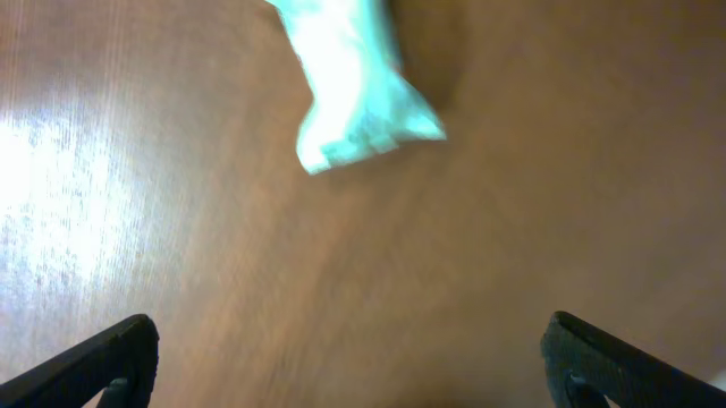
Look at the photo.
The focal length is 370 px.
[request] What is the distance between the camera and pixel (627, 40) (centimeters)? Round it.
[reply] 22 cm
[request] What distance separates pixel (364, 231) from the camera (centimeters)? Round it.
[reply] 27 cm
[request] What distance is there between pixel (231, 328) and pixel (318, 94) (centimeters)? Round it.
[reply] 22 cm
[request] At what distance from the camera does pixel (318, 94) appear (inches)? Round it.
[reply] 8 in
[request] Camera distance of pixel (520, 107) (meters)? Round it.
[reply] 0.23 m
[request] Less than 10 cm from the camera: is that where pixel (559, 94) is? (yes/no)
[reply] no
